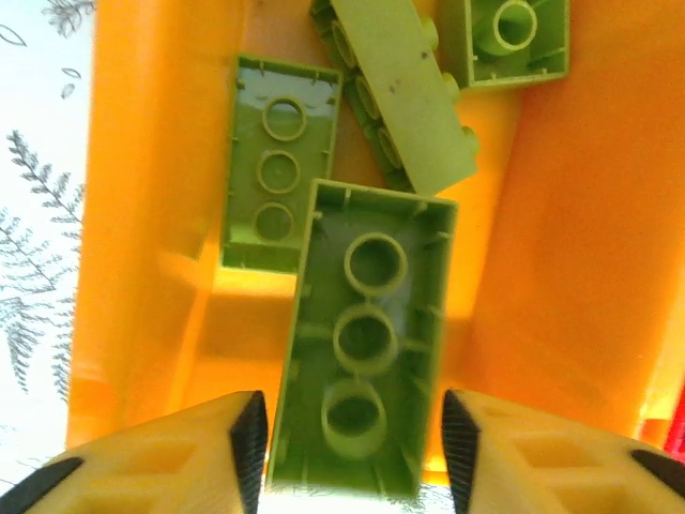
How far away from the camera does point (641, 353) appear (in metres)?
0.090

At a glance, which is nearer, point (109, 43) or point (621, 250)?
point (109, 43)

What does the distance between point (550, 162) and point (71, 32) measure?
0.497 ft

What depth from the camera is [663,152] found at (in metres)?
0.091

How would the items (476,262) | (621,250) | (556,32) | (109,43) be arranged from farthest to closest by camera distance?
(476,262) > (556,32) > (621,250) > (109,43)

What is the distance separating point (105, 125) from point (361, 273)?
6.5 centimetres

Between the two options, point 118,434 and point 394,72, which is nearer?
point 118,434

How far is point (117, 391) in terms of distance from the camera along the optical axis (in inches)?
2.85

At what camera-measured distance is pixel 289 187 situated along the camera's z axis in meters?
0.127

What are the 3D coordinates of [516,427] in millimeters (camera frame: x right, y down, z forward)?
(29, 29, 70)

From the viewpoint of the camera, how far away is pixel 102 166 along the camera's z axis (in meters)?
0.063

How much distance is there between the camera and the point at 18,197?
0.132 m

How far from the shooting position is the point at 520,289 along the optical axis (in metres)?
0.135

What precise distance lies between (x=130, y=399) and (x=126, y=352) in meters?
0.010

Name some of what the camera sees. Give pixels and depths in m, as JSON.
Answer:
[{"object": "green brick", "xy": [365, 333], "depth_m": 0.108}, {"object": "yellow-orange bin", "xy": [578, 268], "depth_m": 0.111}]

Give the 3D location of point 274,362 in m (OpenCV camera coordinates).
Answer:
(-0.026, 0.039, 0.154)

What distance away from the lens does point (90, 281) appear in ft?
0.220

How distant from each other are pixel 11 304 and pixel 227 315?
0.235 feet
